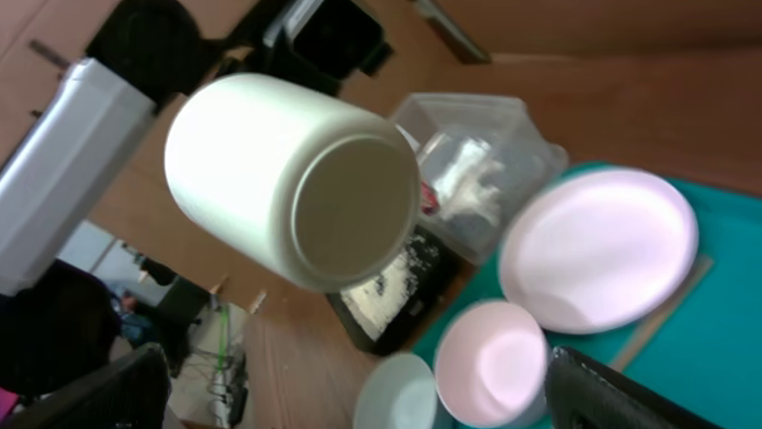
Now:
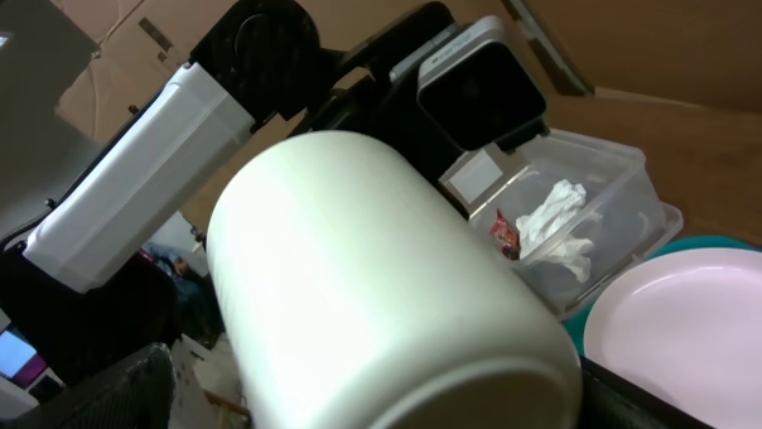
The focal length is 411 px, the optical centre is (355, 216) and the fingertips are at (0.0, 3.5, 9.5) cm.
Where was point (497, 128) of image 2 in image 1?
[353, 55]
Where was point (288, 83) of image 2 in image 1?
[178, 66]
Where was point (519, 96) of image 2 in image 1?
[364, 28]
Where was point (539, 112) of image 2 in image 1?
[381, 39]
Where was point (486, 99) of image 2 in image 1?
[340, 35]
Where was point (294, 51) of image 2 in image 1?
[178, 36]
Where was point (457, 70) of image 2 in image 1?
[313, 18]
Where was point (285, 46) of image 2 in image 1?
[169, 33]
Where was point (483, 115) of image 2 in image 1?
[341, 47]
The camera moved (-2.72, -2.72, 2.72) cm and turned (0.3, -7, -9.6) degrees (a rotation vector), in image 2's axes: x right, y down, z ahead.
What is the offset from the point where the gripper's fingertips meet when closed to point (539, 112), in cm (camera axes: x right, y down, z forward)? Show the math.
Match in image 1: (381, 39)
Lens distortion: small
Without the rotation = (381, 39) rotated by (-0.3, 7, 9.6) degrees = (461, 49)
Shift in x = 461 − 539 = -78 px
Pixels from centre = 461 − 355 = 106 px
Depth = (focal length × move right − pixels from centre × move ahead) / shift = (411 × (-2.72) − 106 × 2.72) / (-78) = (-1117.92 − 288.32) / (-78) = -1406.24 / (-78) = 18.0 cm
Right of the camera = (x − centre x) × depth / focal length = (539 − 355) × 18.0 / 411 = 8.1 cm
Down from the camera = (y − centre y) × depth / focal length = (112 − 216) × 18.0 / 411 = -4.6 cm
Offset = (right, down, depth) − fingertips = (8.1, -4.6, 18.0) − (0.0, 3.5, 9.5) = (8.1, -8.1, 8.5) cm
Is that point where the fingertips would close? no
